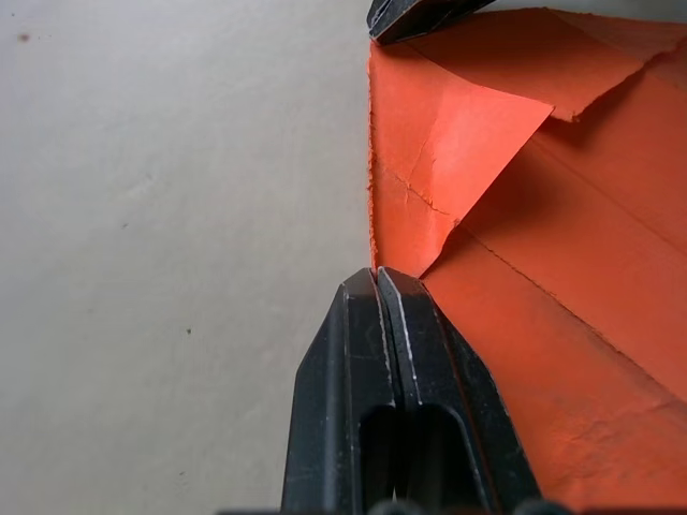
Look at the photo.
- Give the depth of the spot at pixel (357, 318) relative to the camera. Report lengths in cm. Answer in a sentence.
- The spot at pixel (357, 318) is at a depth of 7cm.
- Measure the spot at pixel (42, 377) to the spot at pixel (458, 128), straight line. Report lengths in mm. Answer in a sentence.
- The direct distance between the spot at pixel (42, 377) and the spot at pixel (458, 128) works out to 121mm.
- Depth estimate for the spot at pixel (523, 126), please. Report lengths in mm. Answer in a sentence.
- In this image, the depth of the spot at pixel (523, 126) is roughly 102mm.
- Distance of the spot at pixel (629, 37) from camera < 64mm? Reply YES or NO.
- NO
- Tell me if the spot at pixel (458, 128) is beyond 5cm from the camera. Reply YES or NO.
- YES
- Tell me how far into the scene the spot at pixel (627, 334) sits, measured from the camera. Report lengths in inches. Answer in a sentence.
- Measured from the camera, the spot at pixel (627, 334) is 4in away.
